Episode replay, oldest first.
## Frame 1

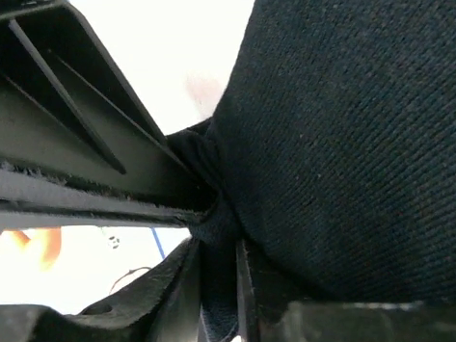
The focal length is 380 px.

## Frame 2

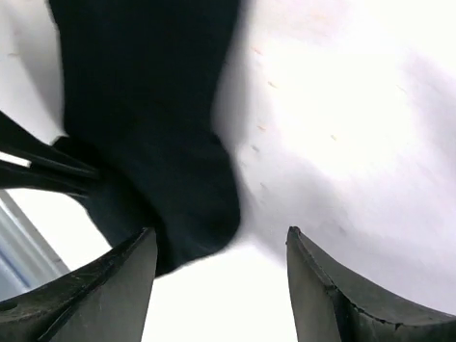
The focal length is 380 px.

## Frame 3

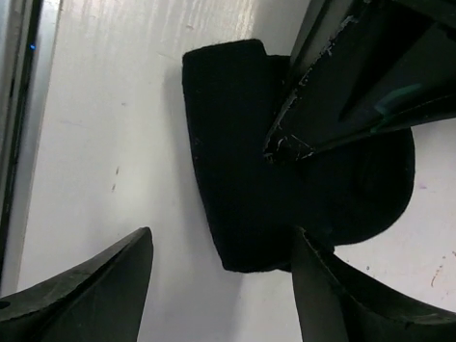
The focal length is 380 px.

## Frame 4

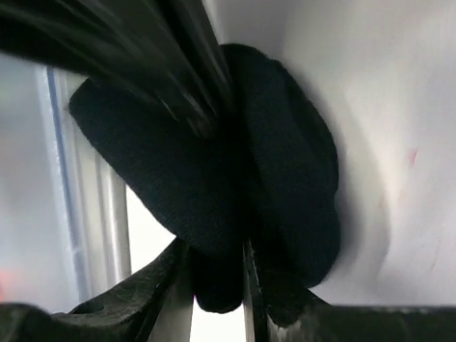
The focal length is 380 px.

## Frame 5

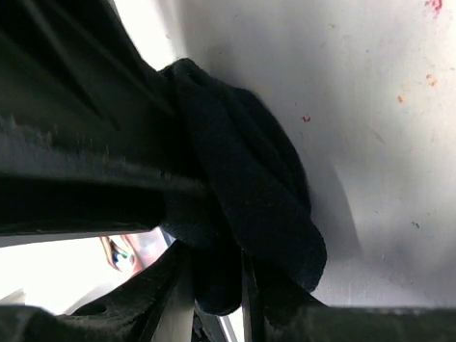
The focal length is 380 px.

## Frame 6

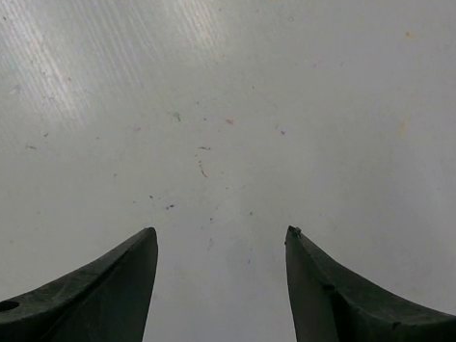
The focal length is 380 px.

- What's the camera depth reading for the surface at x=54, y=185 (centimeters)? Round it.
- 28 cm
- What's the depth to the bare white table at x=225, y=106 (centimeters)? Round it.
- 28 cm
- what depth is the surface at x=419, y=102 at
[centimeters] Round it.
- 30 cm
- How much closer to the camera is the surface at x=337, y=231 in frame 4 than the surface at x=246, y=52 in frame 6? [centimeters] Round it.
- 16 cm
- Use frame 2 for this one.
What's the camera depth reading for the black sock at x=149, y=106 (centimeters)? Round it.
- 16 cm
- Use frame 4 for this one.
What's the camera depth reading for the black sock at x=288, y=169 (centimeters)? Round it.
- 11 cm
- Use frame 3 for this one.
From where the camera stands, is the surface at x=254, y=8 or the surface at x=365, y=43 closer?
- The surface at x=365, y=43
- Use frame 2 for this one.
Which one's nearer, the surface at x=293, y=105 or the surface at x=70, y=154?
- The surface at x=293, y=105
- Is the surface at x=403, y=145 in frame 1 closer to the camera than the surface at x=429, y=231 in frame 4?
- Yes
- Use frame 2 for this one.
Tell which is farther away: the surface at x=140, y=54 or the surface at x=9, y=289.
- The surface at x=9, y=289
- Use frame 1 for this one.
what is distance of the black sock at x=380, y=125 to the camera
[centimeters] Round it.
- 7 cm
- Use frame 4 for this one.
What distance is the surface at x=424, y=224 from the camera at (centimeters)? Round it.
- 11 cm
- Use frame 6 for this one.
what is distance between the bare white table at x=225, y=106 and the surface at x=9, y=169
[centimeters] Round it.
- 16 cm
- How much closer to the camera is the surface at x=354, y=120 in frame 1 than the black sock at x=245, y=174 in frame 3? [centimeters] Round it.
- 8 cm
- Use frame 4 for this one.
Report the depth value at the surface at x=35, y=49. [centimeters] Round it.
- 10 cm
